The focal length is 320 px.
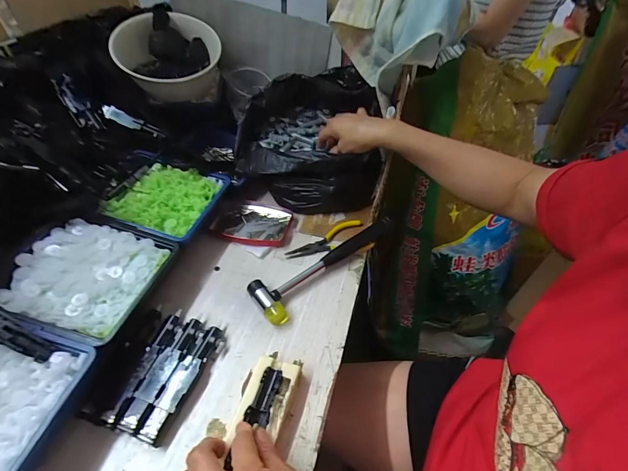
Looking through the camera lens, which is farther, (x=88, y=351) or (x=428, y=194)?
(x=428, y=194)

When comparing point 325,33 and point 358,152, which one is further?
point 325,33

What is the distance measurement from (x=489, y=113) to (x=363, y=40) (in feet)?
0.771

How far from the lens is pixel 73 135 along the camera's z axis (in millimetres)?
454

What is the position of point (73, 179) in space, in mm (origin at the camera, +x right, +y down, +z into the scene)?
(-291, -67, 382)

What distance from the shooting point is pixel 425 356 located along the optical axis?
0.898 meters

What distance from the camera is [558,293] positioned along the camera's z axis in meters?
0.257

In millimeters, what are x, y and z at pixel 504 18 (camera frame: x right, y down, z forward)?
(498, -569, 828)

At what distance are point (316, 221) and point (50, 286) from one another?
346 millimetres

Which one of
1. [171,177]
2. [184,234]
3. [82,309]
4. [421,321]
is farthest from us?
[421,321]

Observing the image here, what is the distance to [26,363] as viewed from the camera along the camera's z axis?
11.41 inches

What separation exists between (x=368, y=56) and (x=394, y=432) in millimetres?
577

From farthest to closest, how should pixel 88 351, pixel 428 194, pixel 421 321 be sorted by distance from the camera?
pixel 421 321 > pixel 428 194 > pixel 88 351

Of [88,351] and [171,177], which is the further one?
[171,177]

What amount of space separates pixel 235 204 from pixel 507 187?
1.279 feet

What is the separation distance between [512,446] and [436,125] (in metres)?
0.475

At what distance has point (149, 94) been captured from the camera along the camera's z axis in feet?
1.738

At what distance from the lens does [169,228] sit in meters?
0.434

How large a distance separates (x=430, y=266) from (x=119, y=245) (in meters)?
0.585

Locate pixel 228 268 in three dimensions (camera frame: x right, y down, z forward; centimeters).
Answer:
(-12.1, 4.7, 44.8)

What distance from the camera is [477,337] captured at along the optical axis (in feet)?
2.790

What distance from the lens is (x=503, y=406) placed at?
0.251 m

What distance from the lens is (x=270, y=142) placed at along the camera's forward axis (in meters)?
0.546
